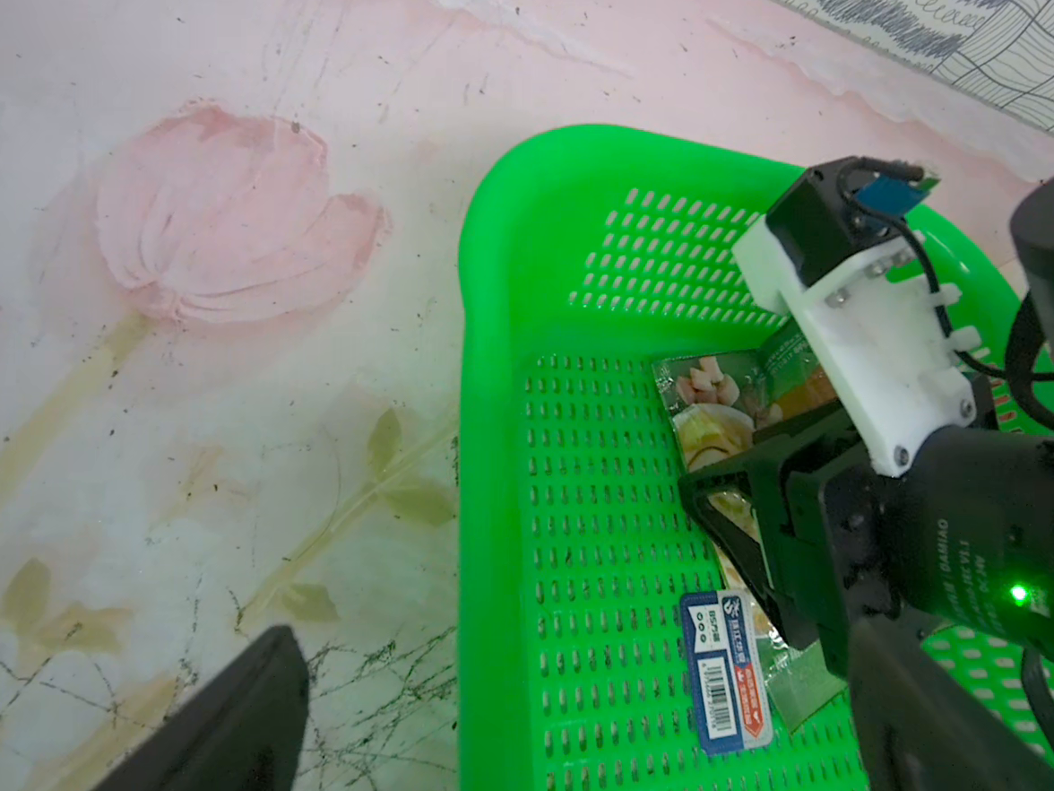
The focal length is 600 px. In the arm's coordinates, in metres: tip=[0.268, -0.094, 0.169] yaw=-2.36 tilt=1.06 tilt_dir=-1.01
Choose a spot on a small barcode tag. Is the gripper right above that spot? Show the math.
Small barcode tag: at (712, 671)
Where the gripper would land: (493, 673)
Error right in the image ≈ 0.115 m
Error up in the image ≈ 0.005 m
Image right, in the arm's axes = (cos(yaw), sin(yaw)) = (cos(-2.36), sin(-2.36)) = (-0.710, -0.704)
Image up, in the arm's axes = (-sin(yaw), cos(yaw)) = (0.704, -0.710)
Move = error right × image right + error up × image up = 0.115 × (-0.710, -0.704) + 0.005 × (0.704, -0.710) = (-0.078, -0.085) m
New position = tip + move = (0.268, -0.094) + (-0.078, -0.085) = (0.190, -0.179) m
Distance to move = √((-0.078)² + (-0.085)²) = 0.115 m
Lined up (within 0.02 m)? 0.115 ≥ 0.02, so no
